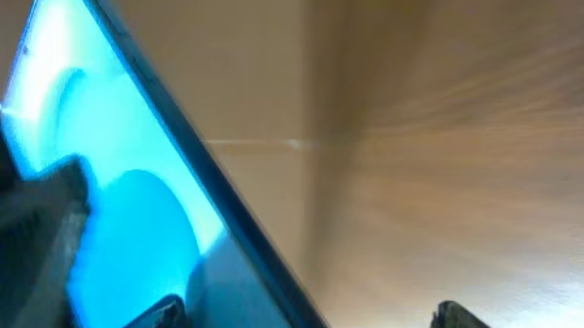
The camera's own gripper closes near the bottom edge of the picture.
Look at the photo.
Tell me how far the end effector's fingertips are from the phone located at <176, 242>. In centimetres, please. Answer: 3.8 cm
